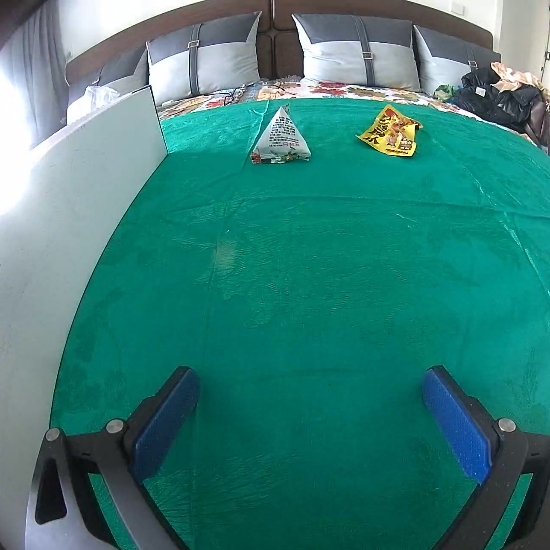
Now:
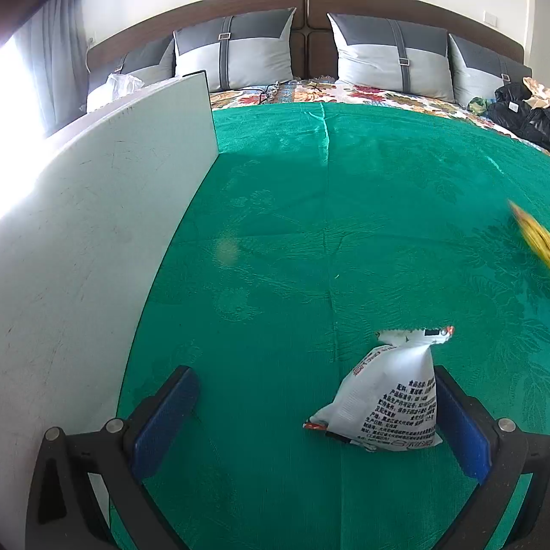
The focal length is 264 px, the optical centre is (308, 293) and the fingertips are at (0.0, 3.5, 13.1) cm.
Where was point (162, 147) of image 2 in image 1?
[112, 154]
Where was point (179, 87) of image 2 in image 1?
[128, 103]
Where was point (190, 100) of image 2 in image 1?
[137, 113]
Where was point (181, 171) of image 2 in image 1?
[129, 171]
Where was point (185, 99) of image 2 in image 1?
[132, 114]
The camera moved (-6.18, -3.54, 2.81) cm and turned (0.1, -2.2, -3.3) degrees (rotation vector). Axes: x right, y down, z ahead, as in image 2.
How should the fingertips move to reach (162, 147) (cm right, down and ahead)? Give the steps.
Match in image 1: (112, 154)
Lens distortion: too large to triangulate
Estimated depth ≈ 13.8 cm
Right of the camera ≈ -9.8 cm
Down from the camera ≈ -9.8 cm
From the fingertips = (right, down, depth) − fingertips = (-9.8, -9.8, 13.8) − (0.0, 3.5, 13.1) = (-9.8, -13.3, 0.7) cm
If I closed now, would that point be between the fingertips? no
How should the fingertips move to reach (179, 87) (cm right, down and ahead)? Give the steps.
Match in image 1: (128, 103)
Lens distortion: too large to triangulate
Estimated depth ≈ 13.7 cm
Right of the camera ≈ -9.8 cm
Down from the camera ≈ -15.7 cm
From the fingertips = (right, down, depth) − fingertips = (-9.8, -15.7, 13.7) − (0.0, 3.5, 13.1) = (-9.8, -19.2, 0.6) cm
If I closed now, would that point be between the fingertips? no
